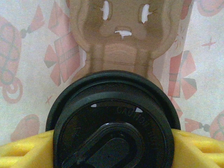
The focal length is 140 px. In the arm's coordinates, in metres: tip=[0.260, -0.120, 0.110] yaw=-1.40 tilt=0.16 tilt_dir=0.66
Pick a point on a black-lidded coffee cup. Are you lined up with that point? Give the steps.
Black-lidded coffee cup: pixel (112, 115)
Where the gripper would land: (114, 135)
Gap right in the picture: about 0.000 m
Gap up in the picture: about 0.022 m
Picture right, in the arm's axes = (cos(yaw), sin(yaw)) = (cos(-1.40), sin(-1.40)) = (0.170, -0.985)
Picture up, in the arm's axes = (-sin(yaw), cos(yaw)) = (0.985, 0.170)
Move = gap right * picture right + gap up * picture up = 0.000 * (0.170, -0.985) + 0.022 * (0.985, 0.170) = (0.022, 0.004) m
New position = tip + move = (0.260, -0.120) + (0.022, 0.004) = (0.282, -0.116) m
Length of the move = sqrt(0.022^2 + 0.004^2) = 0.022 m
Lined up (within 0.02 m)? 0.022 >= 0.02, so no
